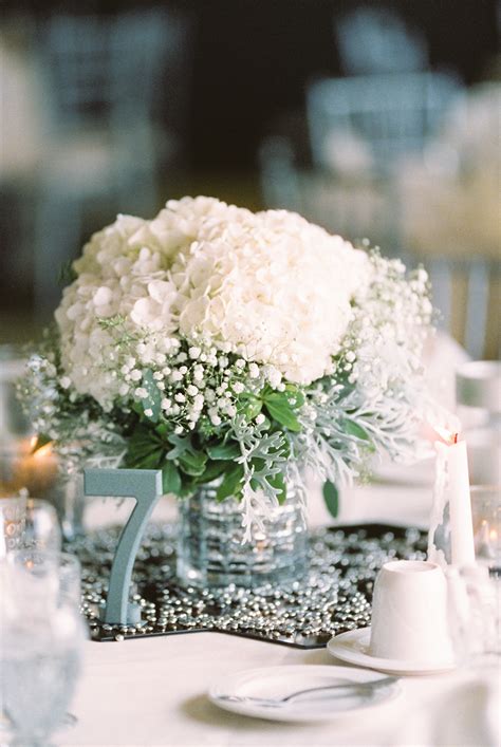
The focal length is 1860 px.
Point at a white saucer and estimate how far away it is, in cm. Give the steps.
Pixel: (295, 684)
Endpoints: (208, 692), (399, 690)
Apparent size = √((399 - 208)² + (692 - 690)²) = 191 px
Actual size ≈ 14.6 cm
Distance = focal length × actual size / apparent size = 1860 × 14.6 / 191 = 142.2 cm
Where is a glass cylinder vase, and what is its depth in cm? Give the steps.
Pixel: (228, 547)
Endpoints: (178, 539), (307, 547)
Apparent size = √((307 - 178)² + (547 - 539)²) = 129 px
Actual size ≈ 12.5 cm
Distance = focal length × actual size / apparent size = 1860 × 12.5 / 129 = 180.2 cm
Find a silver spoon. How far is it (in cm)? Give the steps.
Pixel: (336, 688)
Endpoints: (218, 698), (397, 679)
Apparent size = √((397 - 218)² + (698 - 679)²) = 180 px
Actual size ≈ 13.8 cm
Distance = focal length × actual size / apparent size = 1860 × 13.8 / 180 = 142.6 cm
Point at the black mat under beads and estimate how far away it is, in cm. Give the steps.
Pixel: (245, 607)
Endpoints: (84, 597), (423, 556)
Apparent size = √((423 - 84)² + (597 - 556)²) = 341 px
Actual size ≈ 32.2 cm
Distance = focal length × actual size / apparent size = 1860 × 32.2 / 341 = 175.6 cm
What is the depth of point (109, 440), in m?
1.792
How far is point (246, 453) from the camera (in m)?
1.668
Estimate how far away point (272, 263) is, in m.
1.696
